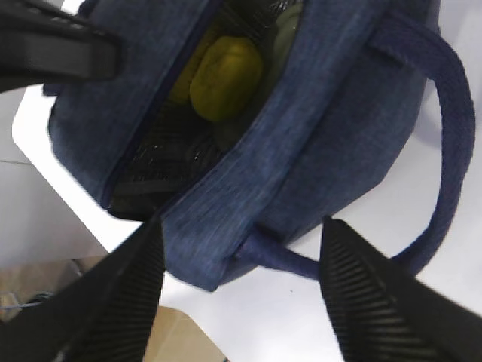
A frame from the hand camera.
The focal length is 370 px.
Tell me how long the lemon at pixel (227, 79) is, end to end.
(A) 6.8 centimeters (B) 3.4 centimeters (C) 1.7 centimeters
A
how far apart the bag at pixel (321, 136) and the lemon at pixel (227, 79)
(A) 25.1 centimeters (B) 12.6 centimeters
B
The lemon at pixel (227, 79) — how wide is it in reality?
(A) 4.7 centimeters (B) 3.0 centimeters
A
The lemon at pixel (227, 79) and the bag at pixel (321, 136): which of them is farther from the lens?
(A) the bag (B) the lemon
B
